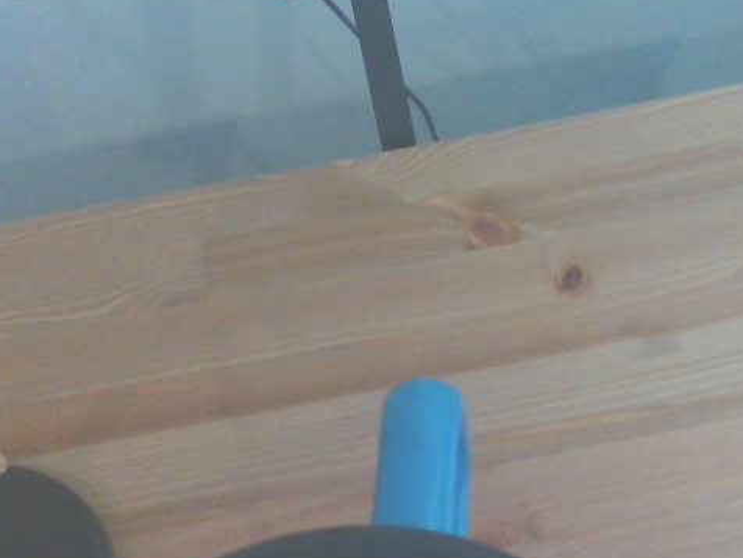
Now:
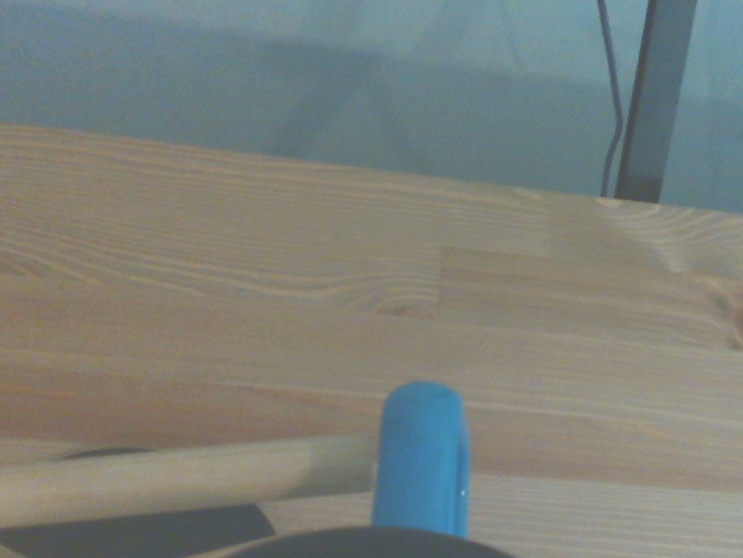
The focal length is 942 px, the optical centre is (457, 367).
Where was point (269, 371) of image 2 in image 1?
[71, 379]
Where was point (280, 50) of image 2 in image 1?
[151, 142]
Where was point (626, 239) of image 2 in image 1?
[361, 188]
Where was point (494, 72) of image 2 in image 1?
[335, 100]
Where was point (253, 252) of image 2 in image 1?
[46, 291]
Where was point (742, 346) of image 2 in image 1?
[477, 245]
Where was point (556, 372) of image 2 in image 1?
[315, 313]
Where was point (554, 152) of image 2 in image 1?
hidden
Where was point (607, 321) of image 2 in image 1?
[354, 259]
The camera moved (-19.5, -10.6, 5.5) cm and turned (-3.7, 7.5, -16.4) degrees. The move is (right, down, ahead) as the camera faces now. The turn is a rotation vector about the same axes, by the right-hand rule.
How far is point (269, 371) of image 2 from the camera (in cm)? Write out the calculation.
Same point in image 1: (71, 379)
Lens distortion: small
With the camera's turn undone = (71, 379) rotated by (3.7, -7.5, 16.4) degrees = (-60, 182)
Parallax in x = -60 - 269 = -329 px
Pixels from centre = -60 - 457 = -517 px
Depth = (focal length * move right - pixels from centre * move ahead) / parallax = (942 * (-19.5) - (-517) * 5.5) / (-329) = (-18369 - (-2843.5)) / (-329) = -15525.5 / (-329) = 47.2 cm
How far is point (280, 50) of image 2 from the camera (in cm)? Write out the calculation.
Same point in image 1: (151, 142)
Lens distortion: small
With the camera's turn undone = (151, 142) rotated by (3.7, -7.5, 16.4) degrees = (94, -37)
Parallax in x = 94 - 280 = -186 px
Pixels from centre = 94 - 457 = -363 px
Depth = (focal length * move right - pixels from centre * move ahead) / parallax = (942 * (-19.5) - (-363) * 5.5) / (-186) = (-18369 - (-1996.5)) / (-186) = -16372.5 / (-186) = 88.0 cm
